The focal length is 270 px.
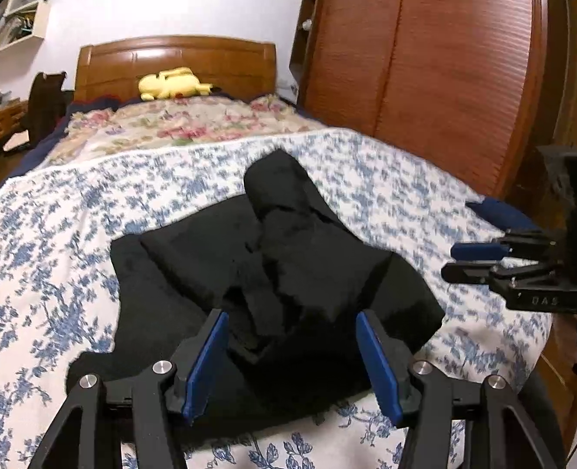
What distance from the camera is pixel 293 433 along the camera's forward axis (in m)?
0.160

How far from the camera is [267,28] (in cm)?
163.8

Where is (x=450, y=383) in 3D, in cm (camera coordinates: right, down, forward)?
(5.1, 4.5, 6.2)

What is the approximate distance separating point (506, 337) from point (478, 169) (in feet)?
2.449

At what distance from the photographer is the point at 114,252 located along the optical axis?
30.6 cm

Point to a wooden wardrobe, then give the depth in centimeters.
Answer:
(429, 66), 84.1 centimeters

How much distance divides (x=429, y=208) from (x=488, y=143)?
448 millimetres

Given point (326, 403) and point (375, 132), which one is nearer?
point (326, 403)

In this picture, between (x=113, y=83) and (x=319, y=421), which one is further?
(x=113, y=83)

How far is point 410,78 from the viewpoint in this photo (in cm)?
94.7

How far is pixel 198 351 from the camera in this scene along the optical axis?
8.4cm

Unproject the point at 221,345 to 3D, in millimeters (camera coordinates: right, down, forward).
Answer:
(-27, 45, 101)

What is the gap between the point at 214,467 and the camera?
0.125 m

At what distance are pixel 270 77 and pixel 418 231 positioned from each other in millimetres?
1830

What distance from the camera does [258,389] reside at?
0.532ft

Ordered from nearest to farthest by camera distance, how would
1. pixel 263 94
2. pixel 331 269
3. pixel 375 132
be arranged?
pixel 331 269
pixel 375 132
pixel 263 94

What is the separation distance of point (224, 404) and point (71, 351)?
7.00 inches

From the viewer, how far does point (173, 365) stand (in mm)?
73

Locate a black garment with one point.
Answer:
[195, 253]
